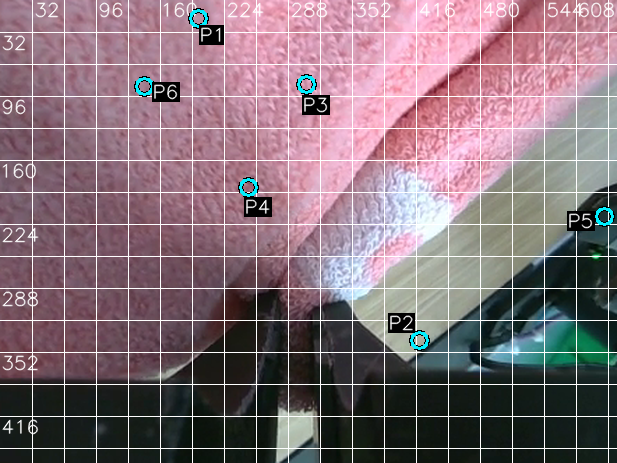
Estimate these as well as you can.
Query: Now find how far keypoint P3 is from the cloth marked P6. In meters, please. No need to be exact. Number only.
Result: 0.03
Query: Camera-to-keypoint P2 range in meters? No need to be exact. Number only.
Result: 0.32
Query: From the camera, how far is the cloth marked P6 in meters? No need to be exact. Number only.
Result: 0.08
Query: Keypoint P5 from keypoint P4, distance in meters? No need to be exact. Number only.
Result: 0.10
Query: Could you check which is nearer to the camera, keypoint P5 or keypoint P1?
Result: keypoint P1
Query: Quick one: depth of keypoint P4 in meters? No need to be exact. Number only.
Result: 0.10
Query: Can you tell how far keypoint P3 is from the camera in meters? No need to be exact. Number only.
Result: 0.09
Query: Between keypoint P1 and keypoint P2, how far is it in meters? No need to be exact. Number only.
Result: 0.27
